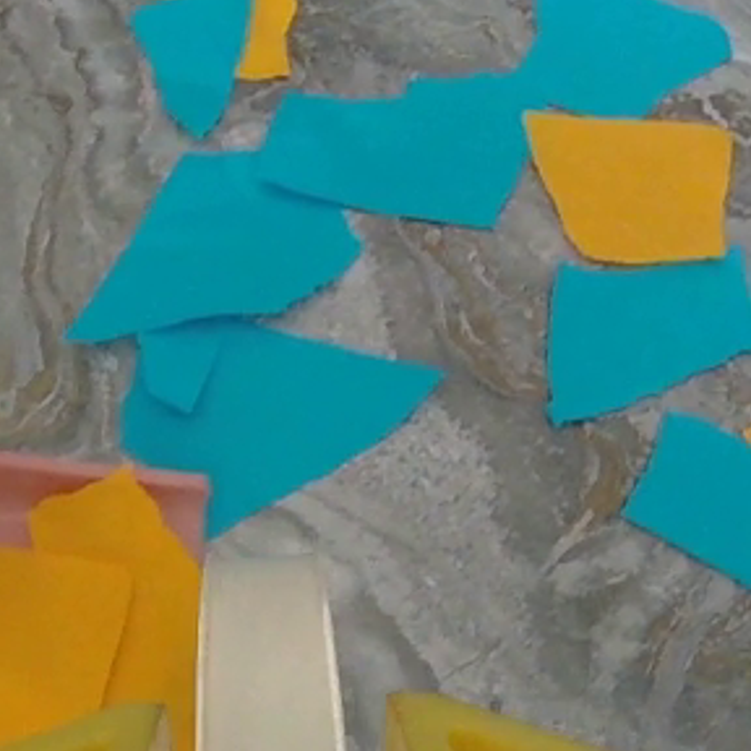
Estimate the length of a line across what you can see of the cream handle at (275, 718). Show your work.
Real size: about 1.3 cm
Edges: (199, 718), (342, 718)
Size in the image = 342 - 199 = 143 px
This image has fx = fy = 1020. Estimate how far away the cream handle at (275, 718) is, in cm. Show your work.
Distance = focal length * real size / size in the image = 1020 * 1.3 / 143 = 9.3 cm
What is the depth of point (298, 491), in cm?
27.4
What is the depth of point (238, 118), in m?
0.332
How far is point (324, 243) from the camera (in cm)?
30.8
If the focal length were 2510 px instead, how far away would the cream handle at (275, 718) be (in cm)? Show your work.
Distance = focal length * real size / size in the image = 2510 * 1.3 / 143 = 22.8 cm
